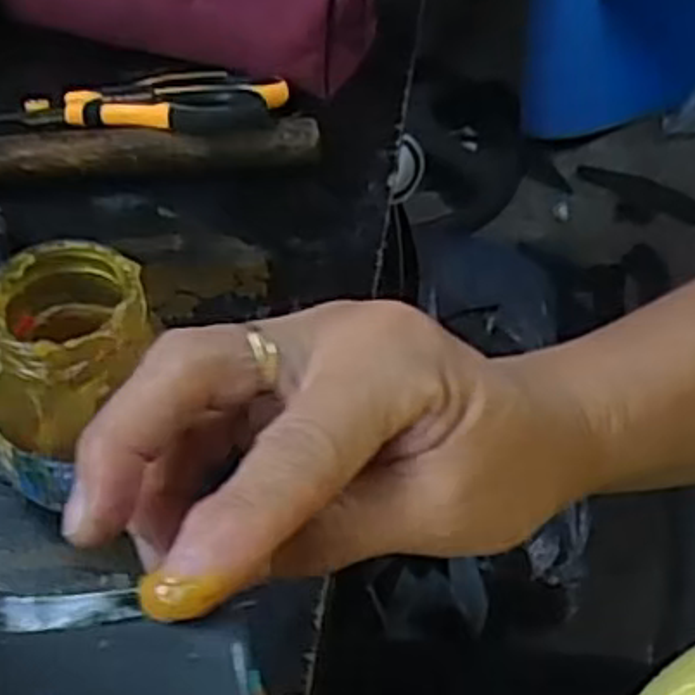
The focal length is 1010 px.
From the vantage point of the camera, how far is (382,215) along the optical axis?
48.6 cm

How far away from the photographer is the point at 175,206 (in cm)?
47.4

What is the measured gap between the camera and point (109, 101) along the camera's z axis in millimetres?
482

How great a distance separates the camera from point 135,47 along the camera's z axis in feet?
1.806

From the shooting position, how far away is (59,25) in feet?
1.810

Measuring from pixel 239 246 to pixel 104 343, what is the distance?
0.555 feet

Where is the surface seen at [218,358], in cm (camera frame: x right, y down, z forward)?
(-3.0, 0.3, 23.1)

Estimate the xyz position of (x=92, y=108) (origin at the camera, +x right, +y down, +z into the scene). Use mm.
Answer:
(-121, -113, 481)

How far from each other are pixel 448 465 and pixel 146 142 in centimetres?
29.0

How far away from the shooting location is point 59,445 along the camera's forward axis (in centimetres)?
32.0

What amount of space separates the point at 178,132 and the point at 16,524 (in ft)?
0.680

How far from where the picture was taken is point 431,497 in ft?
0.792

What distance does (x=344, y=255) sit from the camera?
468 millimetres

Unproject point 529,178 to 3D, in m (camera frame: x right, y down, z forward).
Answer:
(0.268, -0.249, 1.590)

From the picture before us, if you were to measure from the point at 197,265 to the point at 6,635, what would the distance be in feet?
0.876

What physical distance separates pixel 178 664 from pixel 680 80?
1.641 metres

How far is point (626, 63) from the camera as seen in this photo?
1661mm

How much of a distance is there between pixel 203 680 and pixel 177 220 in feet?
1.008
